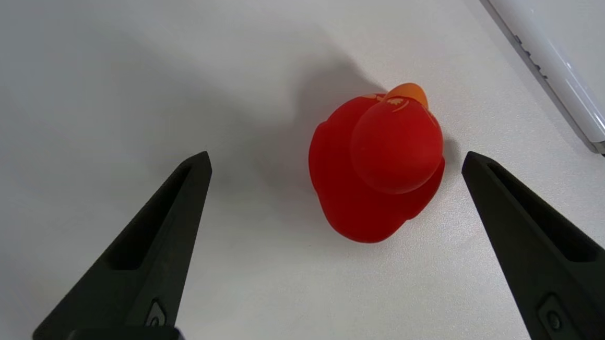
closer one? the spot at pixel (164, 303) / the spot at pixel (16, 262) the spot at pixel (164, 303)
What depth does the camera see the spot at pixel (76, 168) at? about 14.0 cm
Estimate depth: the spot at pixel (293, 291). about 14.5 cm
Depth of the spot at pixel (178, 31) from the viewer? about 12.9 cm
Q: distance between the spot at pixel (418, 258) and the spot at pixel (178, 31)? about 13.1 cm
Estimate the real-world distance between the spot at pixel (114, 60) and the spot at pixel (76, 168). about 4.7 cm
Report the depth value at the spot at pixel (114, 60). about 13.2 cm
